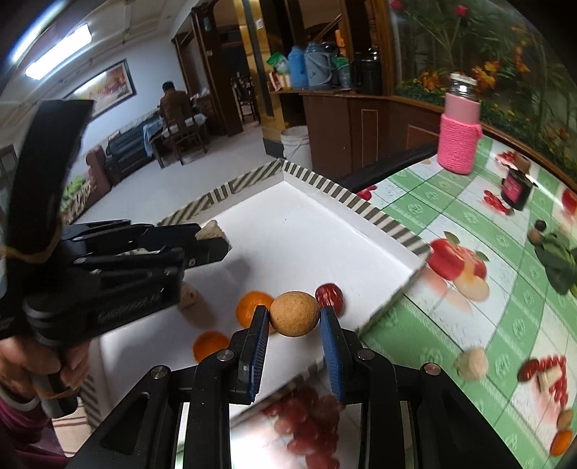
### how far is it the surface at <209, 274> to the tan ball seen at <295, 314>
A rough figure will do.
Close to 14 cm.

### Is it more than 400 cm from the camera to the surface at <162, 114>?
no

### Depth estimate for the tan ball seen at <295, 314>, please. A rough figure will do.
Maybe 11 cm.

